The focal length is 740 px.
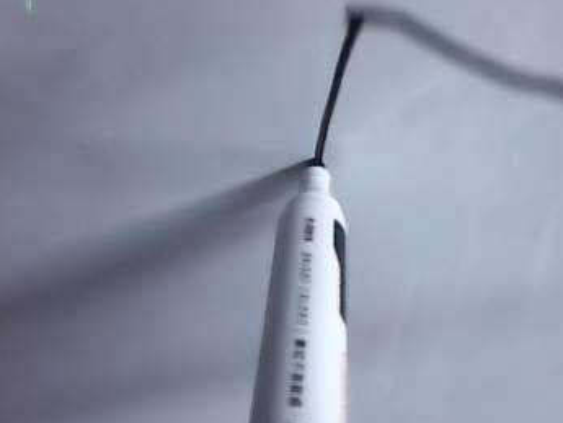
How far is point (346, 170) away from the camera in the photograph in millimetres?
181

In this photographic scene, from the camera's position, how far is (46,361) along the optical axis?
0.829ft

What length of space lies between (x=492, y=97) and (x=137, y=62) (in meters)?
0.084

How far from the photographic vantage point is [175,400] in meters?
0.245

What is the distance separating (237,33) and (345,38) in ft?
0.083

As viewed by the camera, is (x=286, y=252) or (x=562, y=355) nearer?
(x=286, y=252)

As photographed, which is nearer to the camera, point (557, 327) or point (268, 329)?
point (268, 329)

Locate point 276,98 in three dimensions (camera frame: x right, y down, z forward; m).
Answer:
(-0.001, -0.027, 0.177)

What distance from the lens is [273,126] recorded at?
7.13 inches

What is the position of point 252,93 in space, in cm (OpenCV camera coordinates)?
(-0.7, -2.8, 17.8)

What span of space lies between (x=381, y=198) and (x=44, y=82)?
8.9 cm

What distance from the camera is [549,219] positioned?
17.3 centimetres

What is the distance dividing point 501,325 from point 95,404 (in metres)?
0.140

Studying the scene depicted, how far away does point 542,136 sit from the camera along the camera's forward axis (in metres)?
0.163

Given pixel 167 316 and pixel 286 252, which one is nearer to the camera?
pixel 286 252

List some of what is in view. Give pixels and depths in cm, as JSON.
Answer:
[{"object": "marker pen", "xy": [299, 337], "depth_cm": 12.7}]

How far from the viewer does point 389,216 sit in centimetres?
18.5

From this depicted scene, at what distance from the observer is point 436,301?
19.5cm
